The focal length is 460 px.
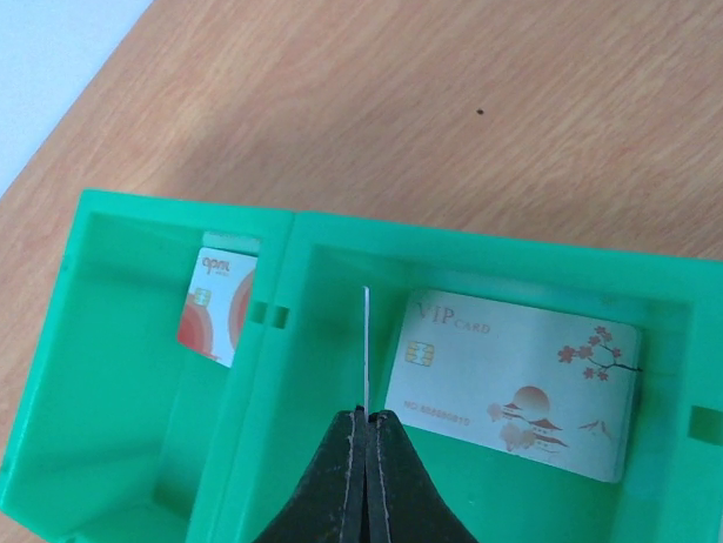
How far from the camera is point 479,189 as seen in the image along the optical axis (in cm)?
20.7

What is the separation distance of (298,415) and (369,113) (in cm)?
16.0

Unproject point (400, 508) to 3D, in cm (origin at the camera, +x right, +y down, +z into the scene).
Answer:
(0.5, 3.1, 6.0)

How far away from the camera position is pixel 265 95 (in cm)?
27.9

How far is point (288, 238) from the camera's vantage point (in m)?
0.149

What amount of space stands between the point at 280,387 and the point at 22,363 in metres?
0.301

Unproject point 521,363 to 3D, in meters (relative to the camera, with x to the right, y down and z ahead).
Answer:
(0.059, 0.034, 0.171)

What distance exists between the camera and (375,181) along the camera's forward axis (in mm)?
232

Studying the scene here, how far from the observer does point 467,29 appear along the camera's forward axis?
0.742 feet

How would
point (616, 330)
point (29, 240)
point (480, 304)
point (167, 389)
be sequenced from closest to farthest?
point (616, 330) < point (480, 304) < point (167, 389) < point (29, 240)

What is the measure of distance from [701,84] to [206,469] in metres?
0.226

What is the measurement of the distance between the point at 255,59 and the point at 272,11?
34 mm

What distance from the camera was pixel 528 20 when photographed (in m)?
0.213

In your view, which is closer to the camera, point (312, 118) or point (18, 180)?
point (312, 118)

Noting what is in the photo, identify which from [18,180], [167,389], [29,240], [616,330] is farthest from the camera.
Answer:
[18,180]

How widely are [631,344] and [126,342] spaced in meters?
0.220

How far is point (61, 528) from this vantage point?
210mm

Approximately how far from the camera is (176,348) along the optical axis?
25.3 centimetres

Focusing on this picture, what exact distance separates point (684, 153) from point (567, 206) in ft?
0.148

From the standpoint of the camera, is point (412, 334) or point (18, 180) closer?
point (412, 334)

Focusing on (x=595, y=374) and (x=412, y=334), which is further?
(x=412, y=334)

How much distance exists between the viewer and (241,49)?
0.298 m

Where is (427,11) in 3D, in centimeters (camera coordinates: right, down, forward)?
(3.4, -13.6, 24.0)
